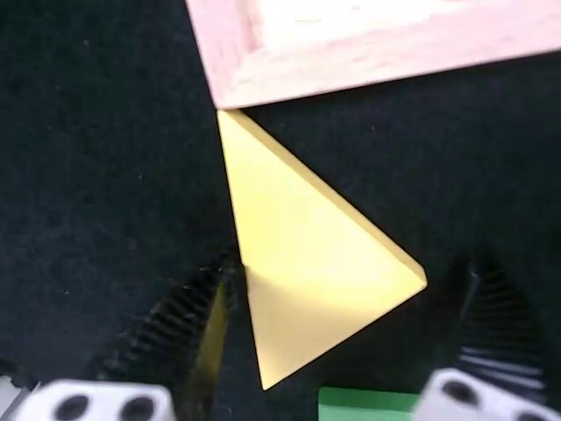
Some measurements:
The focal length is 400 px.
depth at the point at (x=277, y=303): 5.1 in
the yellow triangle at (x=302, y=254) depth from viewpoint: 4.7 in
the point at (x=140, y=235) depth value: 4.9 in
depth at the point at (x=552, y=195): 4.0 in
